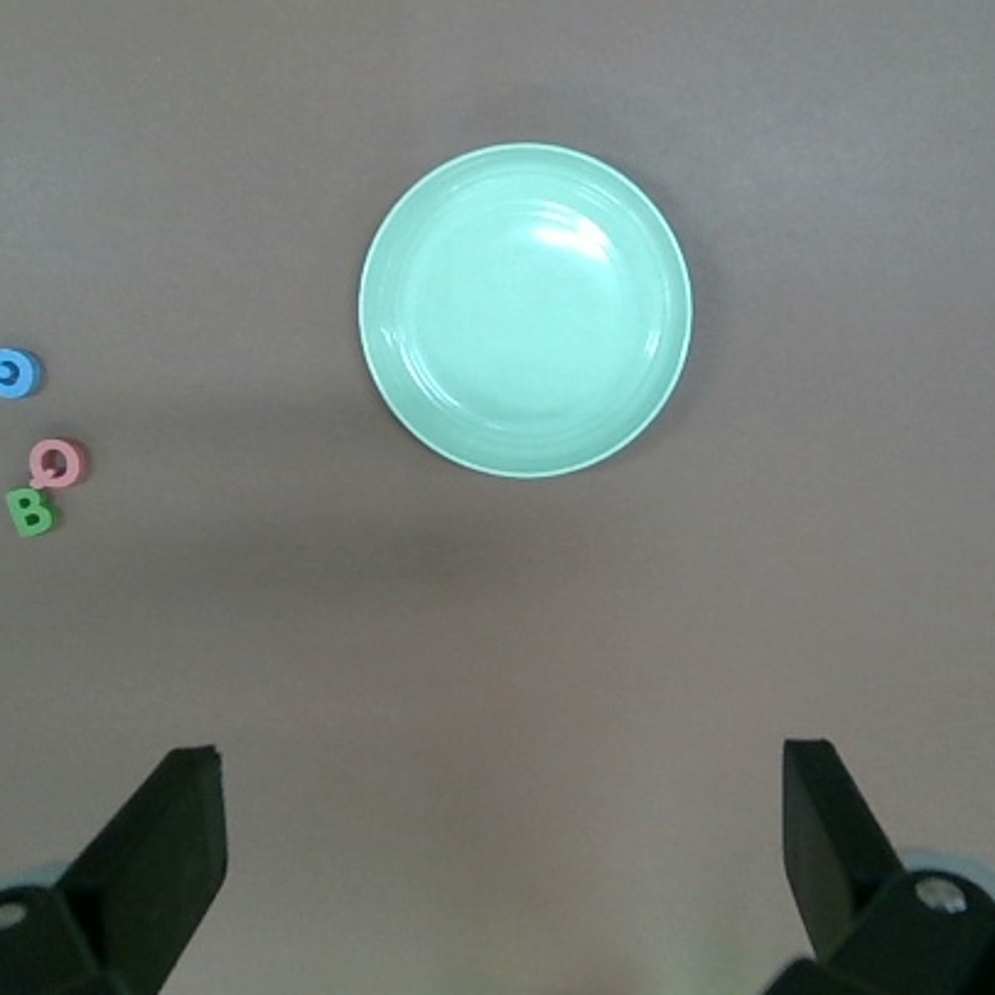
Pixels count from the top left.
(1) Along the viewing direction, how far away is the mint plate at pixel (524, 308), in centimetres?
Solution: 59
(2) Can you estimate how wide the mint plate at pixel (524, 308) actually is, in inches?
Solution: 8
